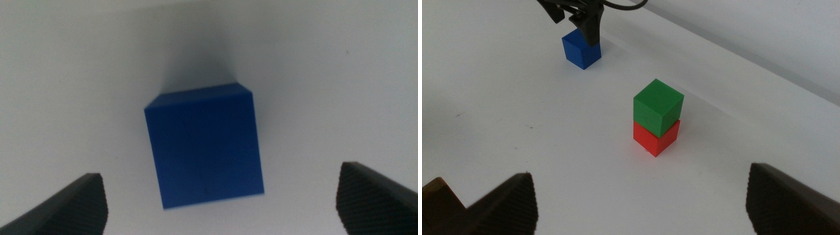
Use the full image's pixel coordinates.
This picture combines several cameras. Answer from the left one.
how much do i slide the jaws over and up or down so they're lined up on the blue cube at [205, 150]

Go 0.6 centimeters to the left and 0.6 centimeters up.

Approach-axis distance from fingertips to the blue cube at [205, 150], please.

It's 2.2 centimeters.

